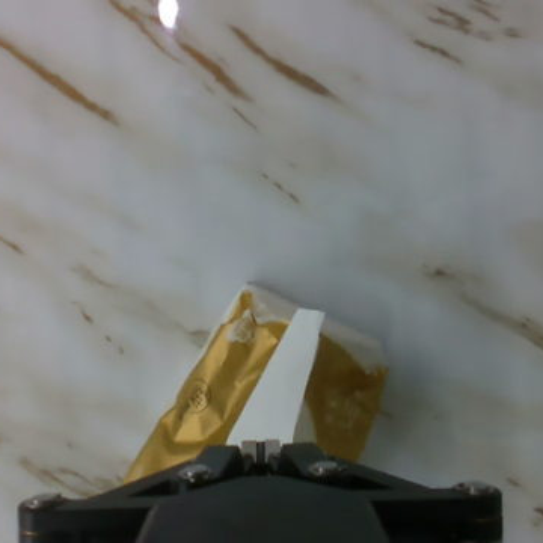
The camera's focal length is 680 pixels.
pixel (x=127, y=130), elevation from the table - 0.0 cm
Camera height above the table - 39.0 cm
